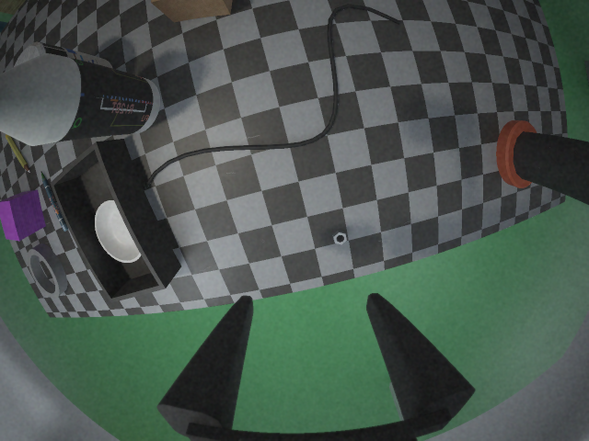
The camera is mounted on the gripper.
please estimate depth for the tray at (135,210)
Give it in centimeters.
21.4 cm
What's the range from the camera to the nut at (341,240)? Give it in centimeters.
25.6 cm
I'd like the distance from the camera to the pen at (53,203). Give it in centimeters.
22.9 cm
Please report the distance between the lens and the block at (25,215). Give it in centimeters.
20.2 cm
